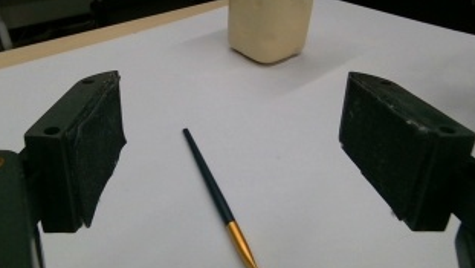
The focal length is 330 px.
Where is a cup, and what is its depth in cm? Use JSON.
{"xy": [269, 9], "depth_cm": 36.5}
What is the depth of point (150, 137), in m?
0.292
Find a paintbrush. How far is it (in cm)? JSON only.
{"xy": [220, 199], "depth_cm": 22.8}
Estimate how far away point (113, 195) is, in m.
0.237
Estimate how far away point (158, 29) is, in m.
0.504
